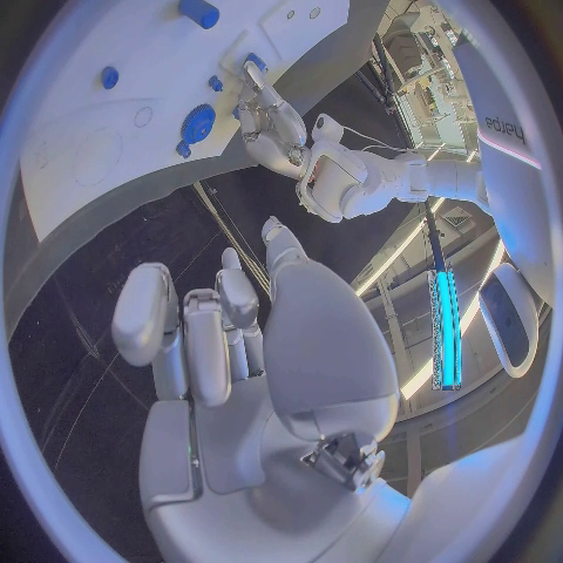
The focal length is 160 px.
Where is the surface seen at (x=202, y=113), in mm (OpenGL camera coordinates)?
(-109, 198, -167)

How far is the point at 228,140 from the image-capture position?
0.32 m

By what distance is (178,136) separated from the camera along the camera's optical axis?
0.18 metres

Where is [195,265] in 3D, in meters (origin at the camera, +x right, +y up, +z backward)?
(-0.438, 0.067, -0.788)

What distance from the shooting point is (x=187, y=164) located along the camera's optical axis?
26.8 centimetres

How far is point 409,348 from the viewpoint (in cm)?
207.1

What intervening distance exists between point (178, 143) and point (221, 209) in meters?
0.75

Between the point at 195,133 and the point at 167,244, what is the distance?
2.043 feet

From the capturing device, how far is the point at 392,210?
118.9 centimetres

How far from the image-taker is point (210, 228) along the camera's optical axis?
33.52 inches

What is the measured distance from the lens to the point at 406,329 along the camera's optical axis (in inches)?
85.97

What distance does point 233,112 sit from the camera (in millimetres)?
232

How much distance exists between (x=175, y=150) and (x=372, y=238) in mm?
1524

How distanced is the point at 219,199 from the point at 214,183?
0.10 m

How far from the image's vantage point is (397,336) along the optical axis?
77.02 inches

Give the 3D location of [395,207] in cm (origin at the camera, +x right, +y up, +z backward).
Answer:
(112.4, 55.9, -117.9)
